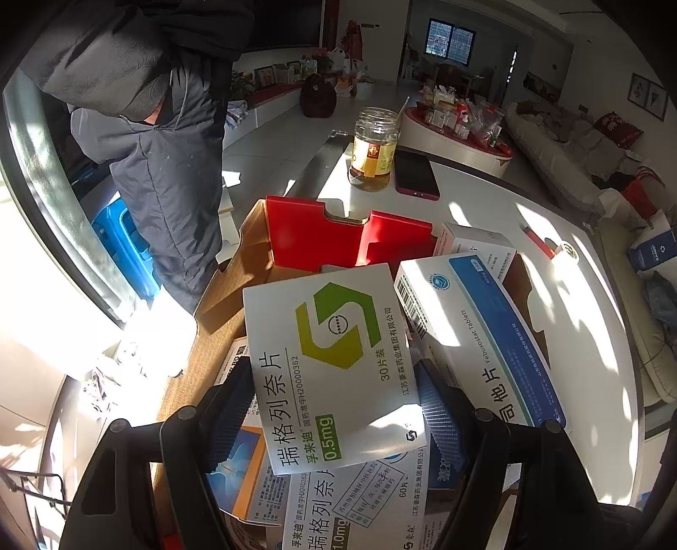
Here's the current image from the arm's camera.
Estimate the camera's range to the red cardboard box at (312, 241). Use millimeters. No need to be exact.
232 mm
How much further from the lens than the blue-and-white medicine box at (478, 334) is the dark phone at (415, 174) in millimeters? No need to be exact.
284 mm
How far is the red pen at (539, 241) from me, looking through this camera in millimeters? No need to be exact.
341 mm
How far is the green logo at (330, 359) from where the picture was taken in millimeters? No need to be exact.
100 mm
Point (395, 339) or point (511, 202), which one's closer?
point (395, 339)
